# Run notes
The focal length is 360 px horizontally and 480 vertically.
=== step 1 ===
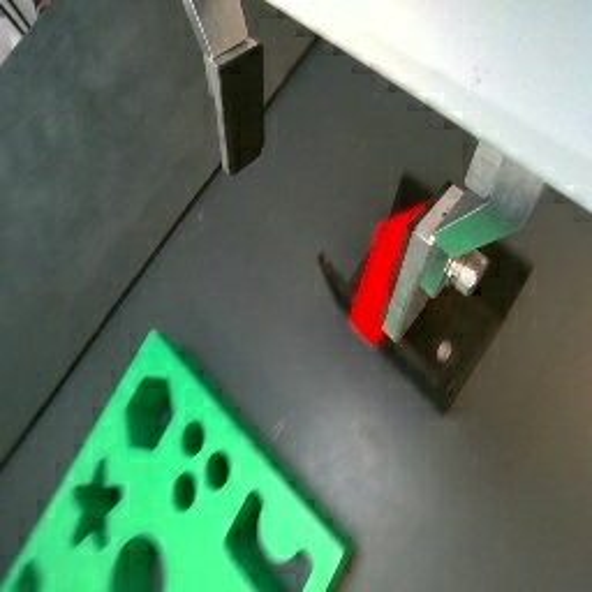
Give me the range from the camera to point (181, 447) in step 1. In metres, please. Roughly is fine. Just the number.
0.31
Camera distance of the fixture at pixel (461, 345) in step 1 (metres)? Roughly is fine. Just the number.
0.30
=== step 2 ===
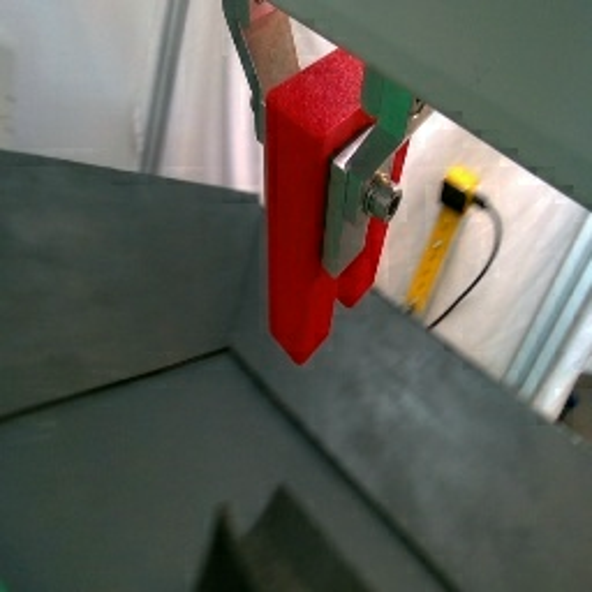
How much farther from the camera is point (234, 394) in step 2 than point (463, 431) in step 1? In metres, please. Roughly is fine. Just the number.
0.23
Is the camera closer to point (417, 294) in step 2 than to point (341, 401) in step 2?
no
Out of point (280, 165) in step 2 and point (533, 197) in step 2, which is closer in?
point (280, 165) in step 2
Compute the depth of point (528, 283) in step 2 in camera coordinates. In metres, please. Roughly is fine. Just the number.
0.54
